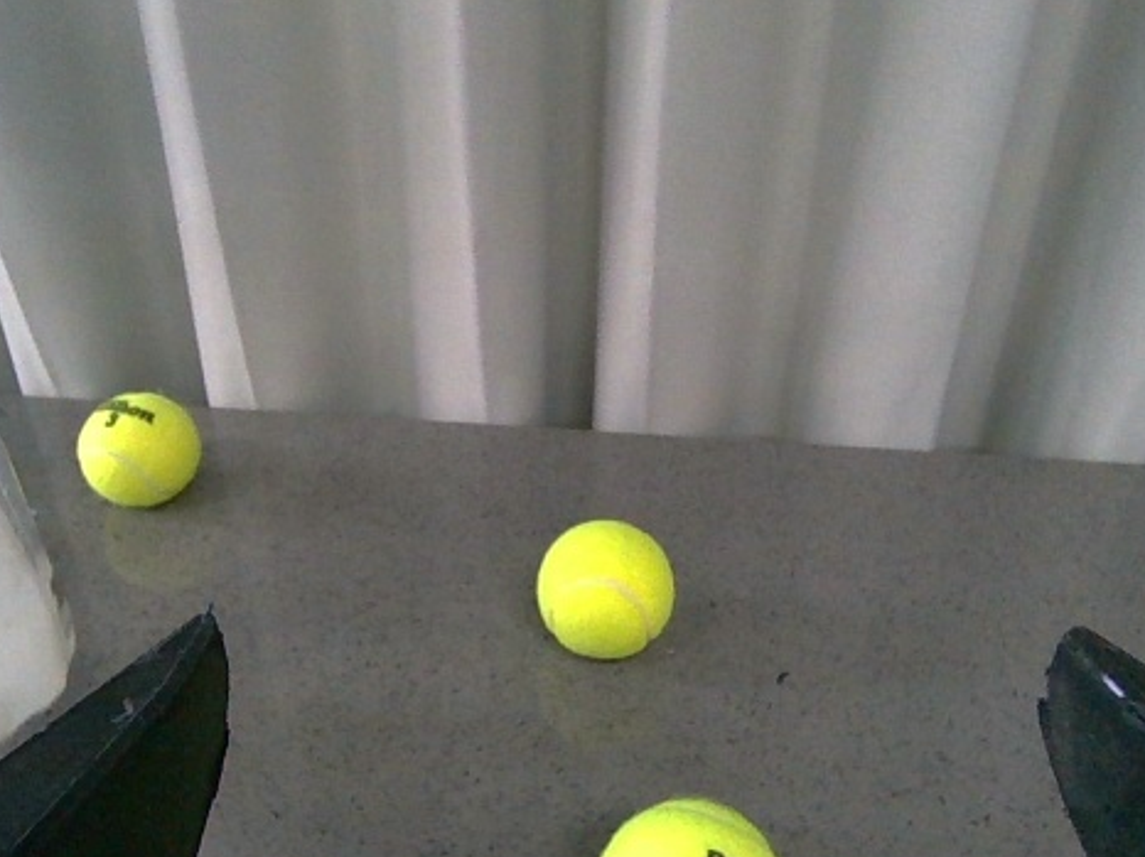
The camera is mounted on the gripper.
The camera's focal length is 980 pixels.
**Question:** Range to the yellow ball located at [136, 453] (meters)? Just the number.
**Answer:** 0.570

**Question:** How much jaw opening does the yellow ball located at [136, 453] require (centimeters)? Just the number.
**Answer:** 6.9

